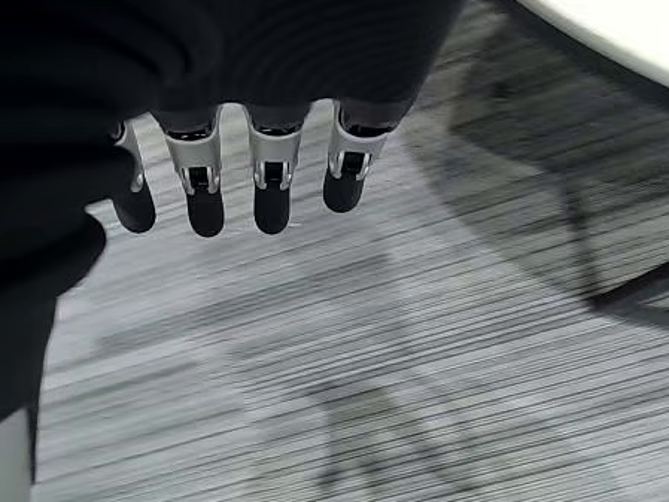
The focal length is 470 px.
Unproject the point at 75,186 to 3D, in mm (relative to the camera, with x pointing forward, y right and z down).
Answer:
(67, -39, -10)

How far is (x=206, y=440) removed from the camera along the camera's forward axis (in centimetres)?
62.4

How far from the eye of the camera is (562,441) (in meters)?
0.592

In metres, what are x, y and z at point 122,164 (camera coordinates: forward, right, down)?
(0.075, -0.035, -0.015)

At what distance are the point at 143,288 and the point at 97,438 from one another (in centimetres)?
22.9

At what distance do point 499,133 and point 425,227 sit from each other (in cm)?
15.2

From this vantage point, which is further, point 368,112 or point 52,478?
point 52,478

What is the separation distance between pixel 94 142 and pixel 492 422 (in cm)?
62.0

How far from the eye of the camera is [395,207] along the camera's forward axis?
65.2 centimetres

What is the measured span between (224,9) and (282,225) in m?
0.116

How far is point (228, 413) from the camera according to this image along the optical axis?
2.056 feet

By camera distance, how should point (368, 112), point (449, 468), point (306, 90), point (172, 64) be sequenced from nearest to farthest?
point (172, 64), point (306, 90), point (368, 112), point (449, 468)

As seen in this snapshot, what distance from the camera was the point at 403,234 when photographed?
0.646 m

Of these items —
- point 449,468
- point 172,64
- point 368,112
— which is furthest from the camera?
point 449,468

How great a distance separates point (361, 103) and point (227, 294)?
1.891ft

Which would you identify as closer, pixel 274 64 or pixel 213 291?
pixel 274 64

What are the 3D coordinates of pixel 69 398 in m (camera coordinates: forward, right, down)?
(0.649, -0.395, 0.222)

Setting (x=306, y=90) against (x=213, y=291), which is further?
(x=213, y=291)

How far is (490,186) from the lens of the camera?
2.118 feet

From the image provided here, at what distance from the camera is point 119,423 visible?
0.637 m

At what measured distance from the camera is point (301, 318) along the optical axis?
639 millimetres

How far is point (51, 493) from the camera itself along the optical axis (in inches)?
24.77

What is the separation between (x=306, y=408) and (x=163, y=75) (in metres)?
0.599
